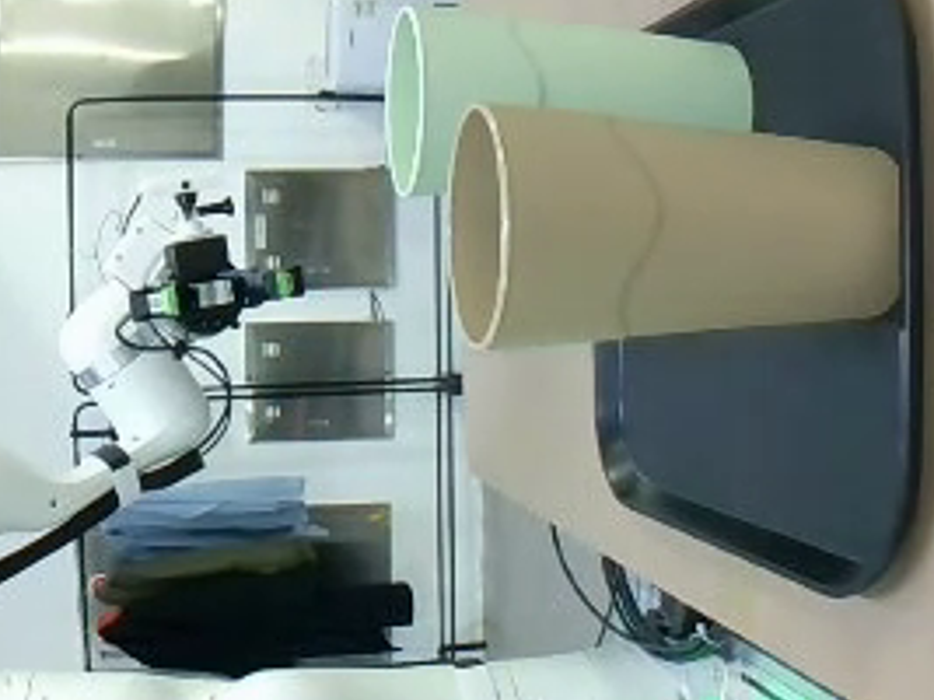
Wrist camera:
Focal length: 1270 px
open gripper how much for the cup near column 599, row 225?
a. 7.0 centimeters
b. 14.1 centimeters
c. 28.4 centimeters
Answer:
a
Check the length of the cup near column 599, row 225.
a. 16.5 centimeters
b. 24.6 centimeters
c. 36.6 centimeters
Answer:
a
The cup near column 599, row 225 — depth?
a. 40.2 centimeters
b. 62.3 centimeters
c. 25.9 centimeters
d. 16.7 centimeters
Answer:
a
